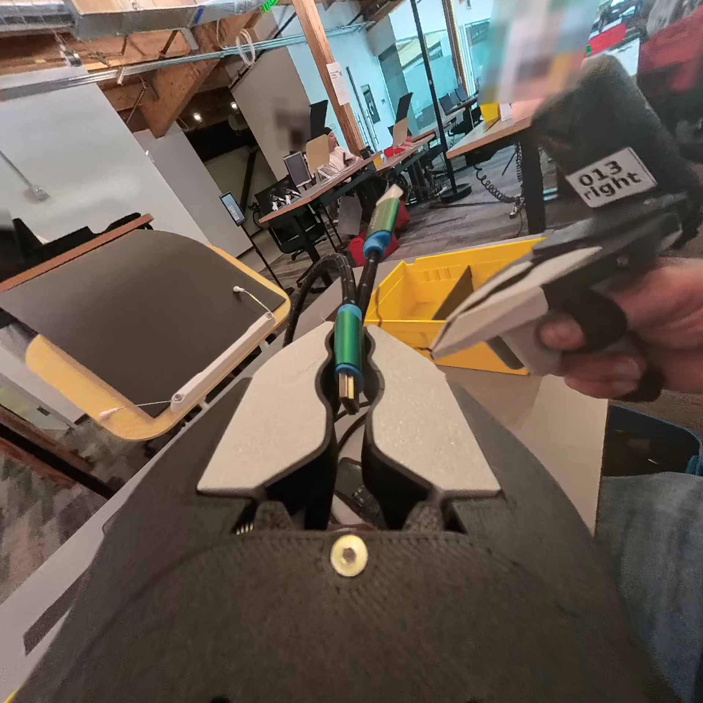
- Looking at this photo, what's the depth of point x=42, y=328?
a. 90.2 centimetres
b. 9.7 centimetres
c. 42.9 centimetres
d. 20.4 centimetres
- c. 42.9 centimetres
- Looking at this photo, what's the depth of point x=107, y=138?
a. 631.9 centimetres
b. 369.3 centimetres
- b. 369.3 centimetres
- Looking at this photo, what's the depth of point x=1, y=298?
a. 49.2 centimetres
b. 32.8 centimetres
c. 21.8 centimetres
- a. 49.2 centimetres
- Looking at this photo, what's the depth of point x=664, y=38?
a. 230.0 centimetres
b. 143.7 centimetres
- b. 143.7 centimetres
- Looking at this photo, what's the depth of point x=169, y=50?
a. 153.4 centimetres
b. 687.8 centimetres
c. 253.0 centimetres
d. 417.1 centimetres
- d. 417.1 centimetres
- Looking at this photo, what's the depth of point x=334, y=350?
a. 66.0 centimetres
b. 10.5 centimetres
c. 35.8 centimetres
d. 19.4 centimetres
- b. 10.5 centimetres
